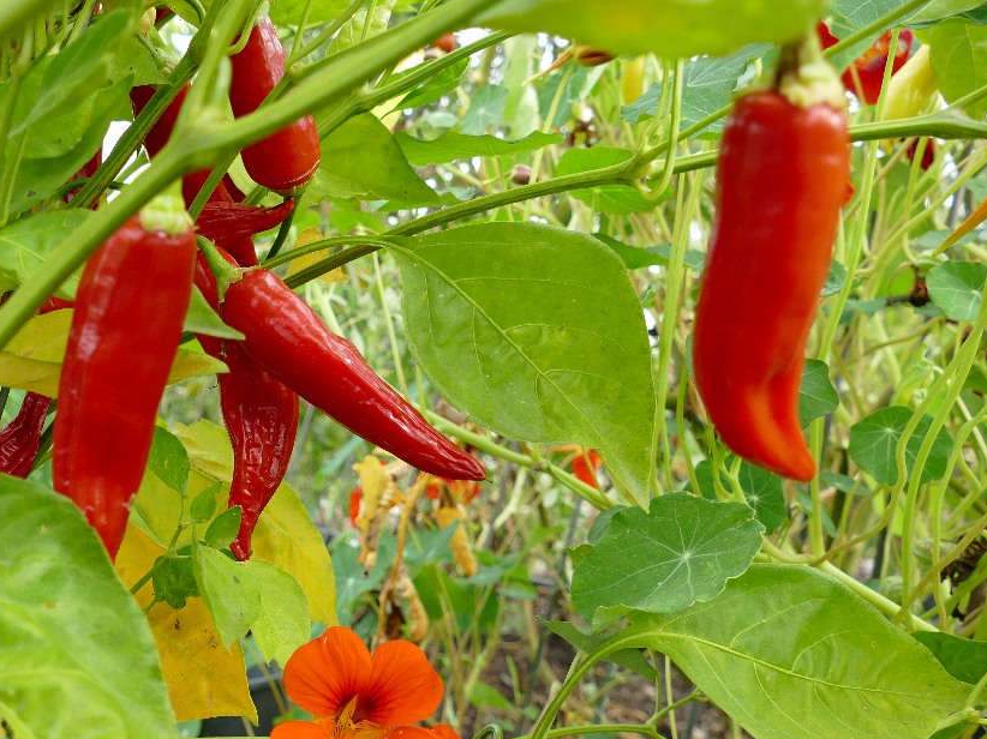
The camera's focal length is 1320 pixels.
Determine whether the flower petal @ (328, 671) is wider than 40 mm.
Nope.
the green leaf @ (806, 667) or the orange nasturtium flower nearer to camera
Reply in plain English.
The green leaf is closer to the camera.
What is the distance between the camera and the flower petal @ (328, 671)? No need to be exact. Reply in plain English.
I'd estimate 360 mm.
